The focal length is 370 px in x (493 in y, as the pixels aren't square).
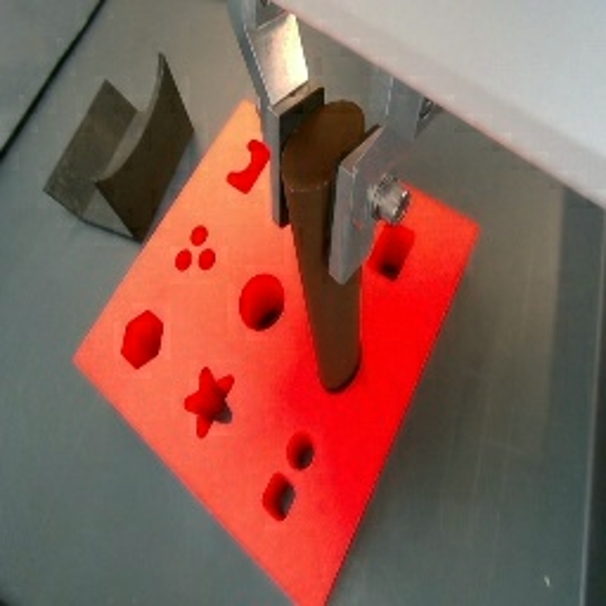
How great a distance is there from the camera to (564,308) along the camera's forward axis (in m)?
0.291

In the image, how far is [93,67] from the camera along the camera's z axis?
0.480 m

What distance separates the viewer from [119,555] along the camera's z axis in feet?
0.924

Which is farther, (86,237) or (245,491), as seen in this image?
(86,237)

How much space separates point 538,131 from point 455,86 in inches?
0.58

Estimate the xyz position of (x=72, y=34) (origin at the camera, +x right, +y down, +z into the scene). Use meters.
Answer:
(-0.306, -0.279, 0.502)

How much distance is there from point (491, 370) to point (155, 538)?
0.906 ft

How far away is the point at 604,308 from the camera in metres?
0.285

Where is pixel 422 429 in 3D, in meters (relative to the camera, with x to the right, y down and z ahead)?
(0.095, 0.070, 0.278)

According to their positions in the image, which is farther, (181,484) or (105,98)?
(105,98)

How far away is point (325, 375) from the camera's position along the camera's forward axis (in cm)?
23.2

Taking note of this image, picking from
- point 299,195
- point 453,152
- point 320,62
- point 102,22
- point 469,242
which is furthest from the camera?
point 102,22

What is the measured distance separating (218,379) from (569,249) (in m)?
0.295

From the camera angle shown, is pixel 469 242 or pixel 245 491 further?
pixel 469 242

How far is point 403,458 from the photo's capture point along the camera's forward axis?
27.4 centimetres

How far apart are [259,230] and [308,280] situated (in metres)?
0.150

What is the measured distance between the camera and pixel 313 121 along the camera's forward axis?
131 mm

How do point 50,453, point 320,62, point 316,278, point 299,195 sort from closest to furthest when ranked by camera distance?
point 299,195, point 316,278, point 50,453, point 320,62

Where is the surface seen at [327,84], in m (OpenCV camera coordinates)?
(0.035, -0.183, 0.407)

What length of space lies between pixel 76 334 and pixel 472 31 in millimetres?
381

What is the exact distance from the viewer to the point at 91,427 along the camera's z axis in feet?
1.048

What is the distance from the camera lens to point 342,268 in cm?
12.9

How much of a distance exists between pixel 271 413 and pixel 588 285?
263 millimetres
